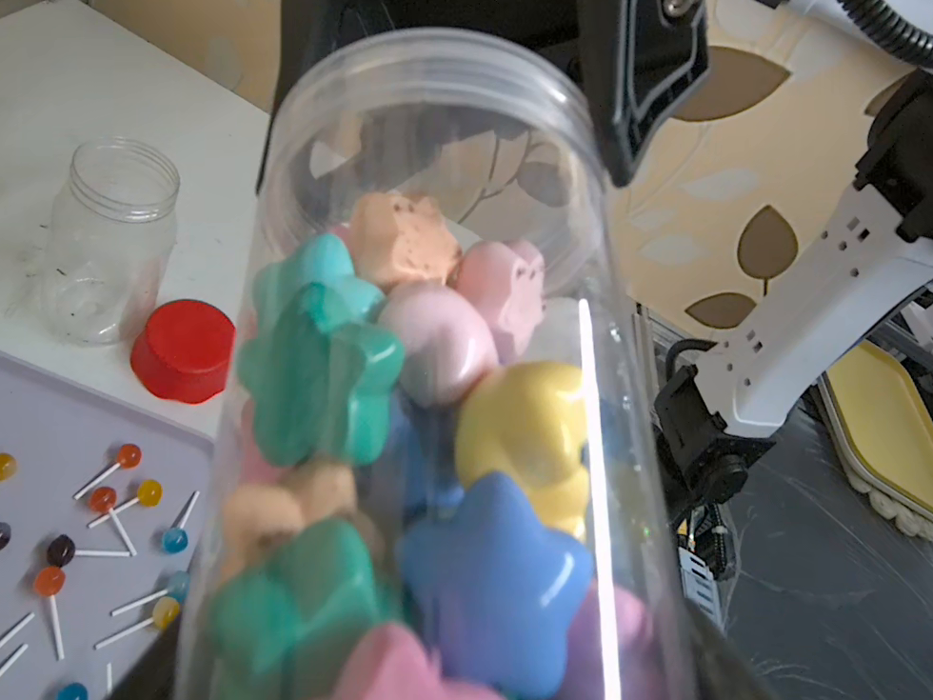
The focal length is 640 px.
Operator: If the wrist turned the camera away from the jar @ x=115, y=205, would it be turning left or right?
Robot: right
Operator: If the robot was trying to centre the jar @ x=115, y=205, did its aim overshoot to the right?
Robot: yes
